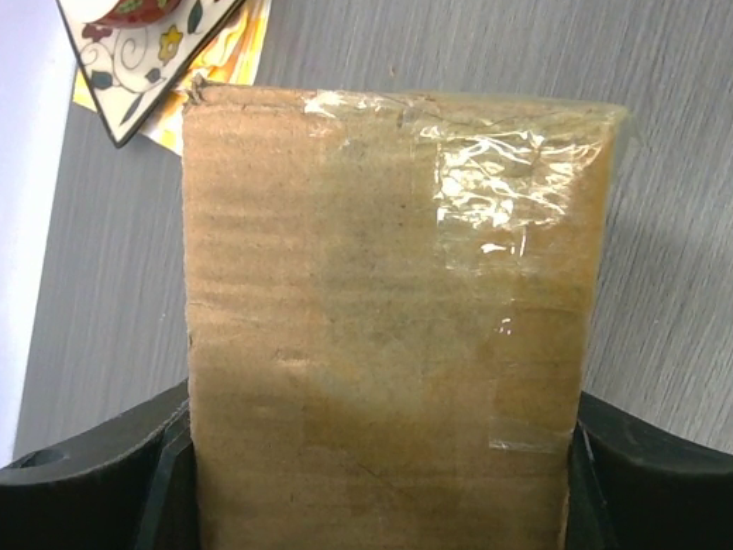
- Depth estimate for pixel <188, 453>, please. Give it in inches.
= 3.1
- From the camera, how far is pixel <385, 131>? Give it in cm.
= 7.3
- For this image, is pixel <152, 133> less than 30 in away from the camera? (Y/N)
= Y
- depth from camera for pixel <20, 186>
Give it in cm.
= 63.8
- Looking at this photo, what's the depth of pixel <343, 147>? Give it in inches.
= 2.9
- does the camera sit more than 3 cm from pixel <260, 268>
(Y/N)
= Y
